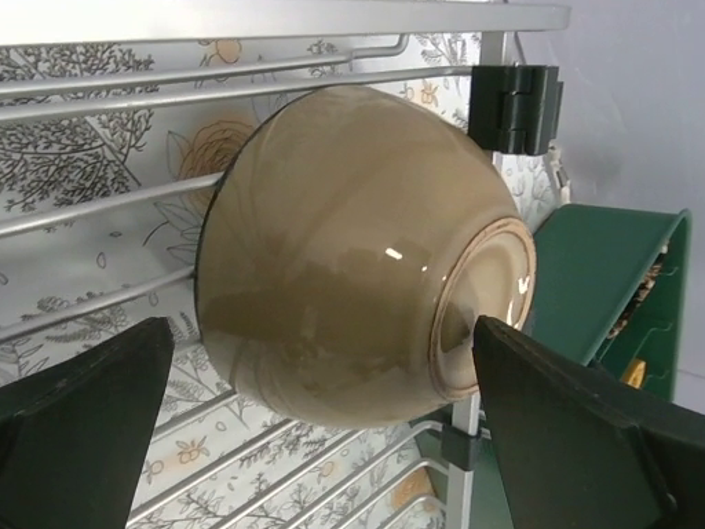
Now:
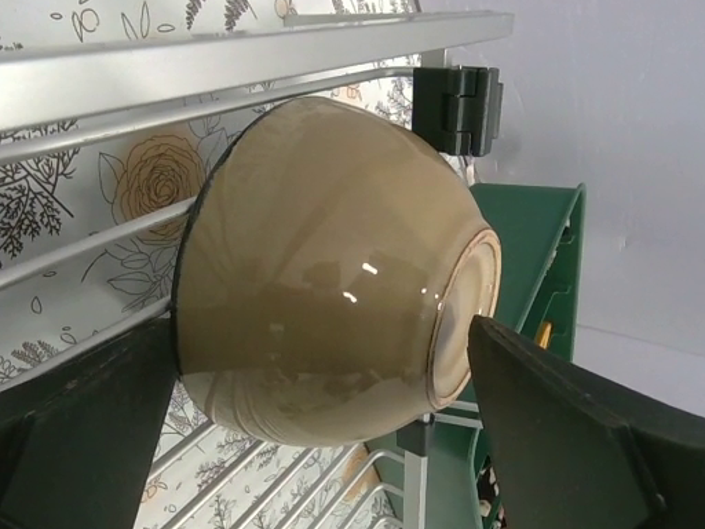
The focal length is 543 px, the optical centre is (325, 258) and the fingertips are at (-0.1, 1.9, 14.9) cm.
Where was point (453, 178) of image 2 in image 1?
[483, 168]
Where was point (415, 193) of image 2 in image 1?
[438, 178]
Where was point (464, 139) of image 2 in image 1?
[518, 138]
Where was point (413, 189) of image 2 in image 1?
[437, 174]
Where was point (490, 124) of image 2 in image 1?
[547, 123]
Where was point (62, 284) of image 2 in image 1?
[126, 244]
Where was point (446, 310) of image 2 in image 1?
[452, 295]
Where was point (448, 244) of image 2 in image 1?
[461, 227]
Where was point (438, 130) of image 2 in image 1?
[493, 128]
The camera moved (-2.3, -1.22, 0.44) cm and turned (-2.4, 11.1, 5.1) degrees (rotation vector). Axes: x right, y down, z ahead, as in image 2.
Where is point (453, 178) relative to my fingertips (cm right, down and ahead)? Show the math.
Match in image 1: (483, 168)
Lens distortion: small
Without the rotation = (483, 168) rotated by (2.4, -11.1, -5.1) degrees = (365, 139)
Shift in x = 365 - 453 = -88 px
Pixels from centre = 365 - 325 = 40 px
Depth = (focal length · move right - pixels from centre · move ahead) / shift = (543 · (-2.3) - 40 · 0.44) / (-88) = (-1248.9 - 17.6) / (-88) = -1266.5 / (-88) = 14.4 cm
Right of the camera = (x - centre x) · depth / focal length = (453 - 325) · 14.4 / 543 = 3.4 cm
Down from the camera = (y - centre y) · depth / focal length = (178 - 258) · 14.4 / 543 = -2.1 cm
From the fingertips = (right, down, depth) - fingertips = (3.4, -2.1, 14.4) - (-0.1, 1.9, 14.9) = (3.5, -4.0, -0.5) cm
Between the fingers? no
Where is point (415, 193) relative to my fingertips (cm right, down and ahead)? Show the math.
Match in image 1: (438, 178)
Lens distortion: small
Without the rotation = (438, 178) rotated by (2.4, -11.1, -5.1) degrees = (323, 151)
Shift in x = 323 - 415 = -92 px
Pixels from centre = 323 - 325 = -2 px
Depth = (focal length · move right - pixels from centre · move ahead) / shift = (543 · (-2.3) - (-2) · 0.44) / (-92) = (-1248.9 - (-0.88)) / (-92) = -1248.02 / (-92) = 13.6 cm
Right of the camera = (x - centre x) · depth / focal length = (415 - 325) · 13.6 / 543 = 2.3 cm
Down from the camera = (y - centre y) · depth / focal length = (193 - 258) · 13.6 / 543 = -1.6 cm
From the fingertips = (right, down, depth) - fingertips = (2.3, -1.6, 13.6) - (-0.1, 1.9, 14.9) = (2.4, -3.5, -1.3) cm
Between the fingers? no
